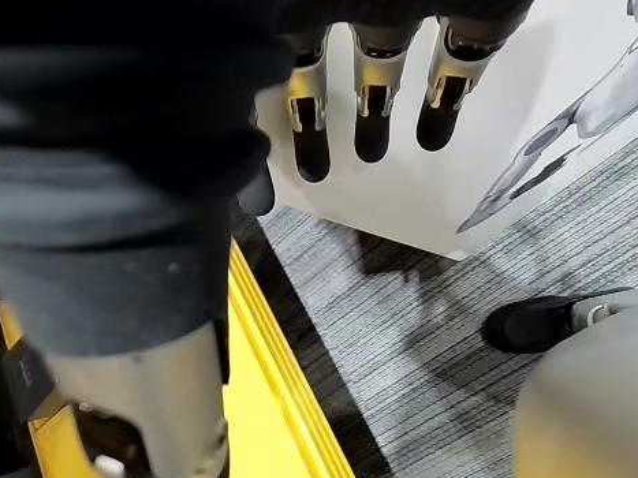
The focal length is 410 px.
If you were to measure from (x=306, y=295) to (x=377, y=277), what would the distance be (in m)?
0.127

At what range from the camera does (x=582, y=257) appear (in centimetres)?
49.3

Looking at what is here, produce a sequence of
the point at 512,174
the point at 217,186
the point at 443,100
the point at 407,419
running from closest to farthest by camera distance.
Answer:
the point at 217,186 → the point at 443,100 → the point at 512,174 → the point at 407,419

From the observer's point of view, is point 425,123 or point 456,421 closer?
point 425,123

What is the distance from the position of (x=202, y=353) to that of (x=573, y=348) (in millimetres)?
197

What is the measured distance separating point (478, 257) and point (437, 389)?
19.2 cm

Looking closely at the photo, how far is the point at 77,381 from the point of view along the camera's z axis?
0.213 ft

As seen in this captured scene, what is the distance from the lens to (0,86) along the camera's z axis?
0.042 meters

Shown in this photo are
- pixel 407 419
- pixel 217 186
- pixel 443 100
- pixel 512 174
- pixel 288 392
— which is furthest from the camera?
pixel 407 419

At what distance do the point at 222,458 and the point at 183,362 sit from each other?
0.033m

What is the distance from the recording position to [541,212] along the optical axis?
515 mm

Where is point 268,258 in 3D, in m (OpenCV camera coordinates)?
(-0.087, 0.034, 0.710)

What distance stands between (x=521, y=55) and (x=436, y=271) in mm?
409

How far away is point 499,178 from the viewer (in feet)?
1.121

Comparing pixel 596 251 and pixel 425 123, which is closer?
pixel 425 123

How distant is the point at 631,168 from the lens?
0.472 meters

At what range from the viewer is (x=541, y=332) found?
18.75 inches

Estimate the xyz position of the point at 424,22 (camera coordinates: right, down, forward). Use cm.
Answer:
(3.7, -7.6, 14.0)

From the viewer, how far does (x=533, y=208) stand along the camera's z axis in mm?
510

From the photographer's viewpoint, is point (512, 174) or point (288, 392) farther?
point (288, 392)

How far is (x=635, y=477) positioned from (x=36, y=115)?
0.179 metres

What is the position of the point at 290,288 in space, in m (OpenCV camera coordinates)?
(-0.048, 0.083, 0.688)

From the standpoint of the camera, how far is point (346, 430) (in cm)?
63.3
